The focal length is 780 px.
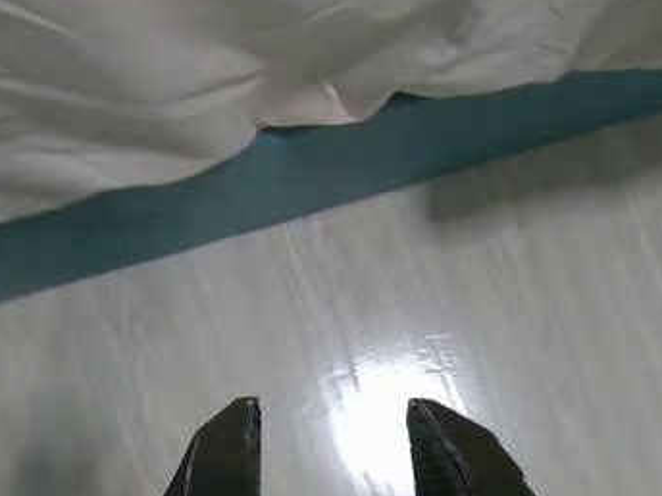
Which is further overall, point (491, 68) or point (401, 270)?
point (401, 270)

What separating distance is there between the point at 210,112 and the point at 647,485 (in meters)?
0.485

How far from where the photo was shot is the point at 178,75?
387mm

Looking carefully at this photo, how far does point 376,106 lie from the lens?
17.97 inches

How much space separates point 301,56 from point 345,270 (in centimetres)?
29.7

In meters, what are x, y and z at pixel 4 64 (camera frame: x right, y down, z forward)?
(-0.143, -0.080, 0.333)

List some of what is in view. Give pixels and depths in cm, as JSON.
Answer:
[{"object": "glossy floor", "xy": [580, 370], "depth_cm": 66.9}]

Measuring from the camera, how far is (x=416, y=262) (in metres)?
0.683

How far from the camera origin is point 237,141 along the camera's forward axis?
1.524 feet

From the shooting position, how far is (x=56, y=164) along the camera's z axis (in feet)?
1.336

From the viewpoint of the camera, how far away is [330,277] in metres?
0.673

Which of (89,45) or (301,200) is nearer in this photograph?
(89,45)

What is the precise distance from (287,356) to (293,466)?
0.305 feet

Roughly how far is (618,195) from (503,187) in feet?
0.343

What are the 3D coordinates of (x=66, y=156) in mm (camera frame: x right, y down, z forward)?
(-142, -49, 406)

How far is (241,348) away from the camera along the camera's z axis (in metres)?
0.653

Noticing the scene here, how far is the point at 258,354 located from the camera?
652 millimetres

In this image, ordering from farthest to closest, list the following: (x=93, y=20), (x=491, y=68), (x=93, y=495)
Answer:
(x=93, y=495) > (x=491, y=68) > (x=93, y=20)
